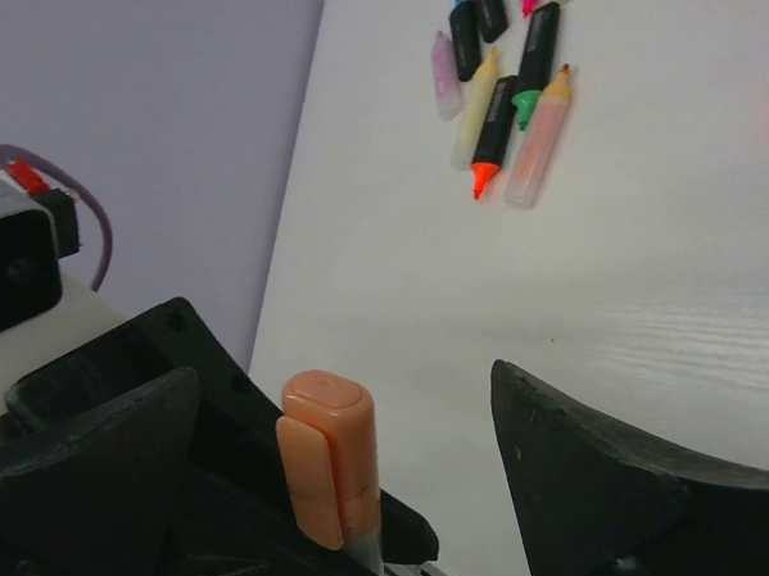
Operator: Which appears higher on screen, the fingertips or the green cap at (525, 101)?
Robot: the green cap at (525, 101)
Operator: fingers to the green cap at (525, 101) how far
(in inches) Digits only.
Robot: 12.1
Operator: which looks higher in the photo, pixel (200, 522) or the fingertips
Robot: the fingertips
